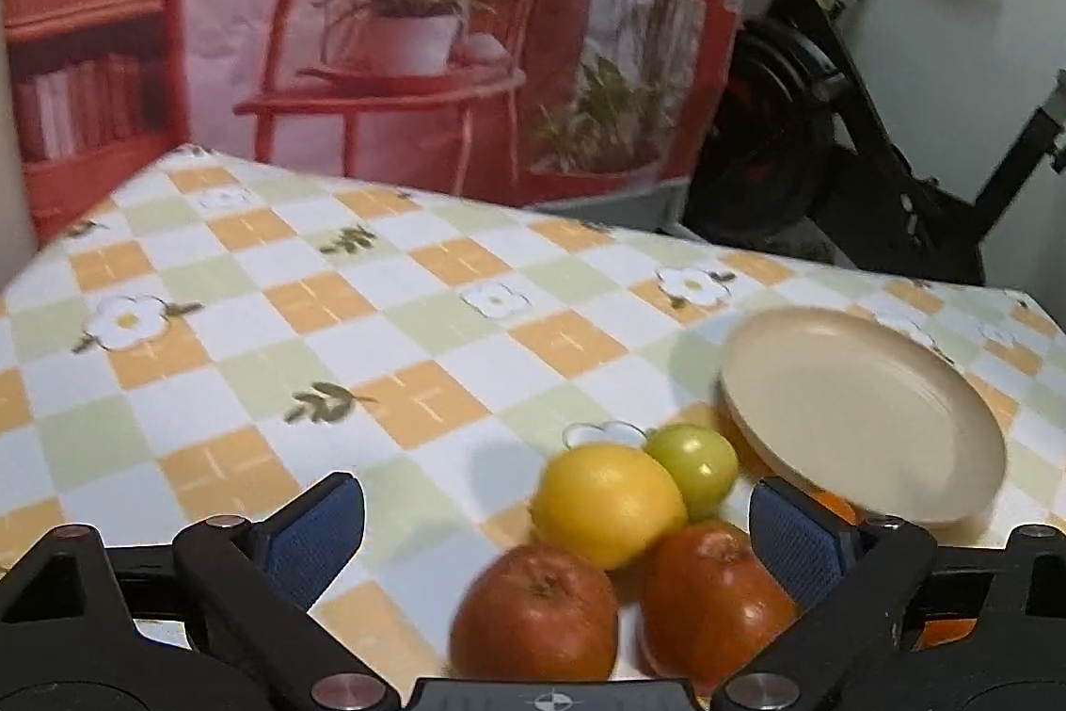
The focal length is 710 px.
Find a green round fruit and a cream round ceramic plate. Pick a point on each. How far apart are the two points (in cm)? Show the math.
Green round fruit: at (697, 457), depth ≈ 31.1 cm
Cream round ceramic plate: at (853, 411), depth ≈ 41.4 cm
Offset in the image plane ≈ 12.4 cm
Depth offset = 41.4 - 31.1 = 10.3 cm
Distance = √(offset in the image plane² + depth offset²) = √(12.4² + 10.3²) = 16.1 cm
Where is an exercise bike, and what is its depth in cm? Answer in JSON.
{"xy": [775, 172], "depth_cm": 141.6}
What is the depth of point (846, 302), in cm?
54.5
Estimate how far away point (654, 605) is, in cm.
24.7
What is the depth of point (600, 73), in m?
1.15
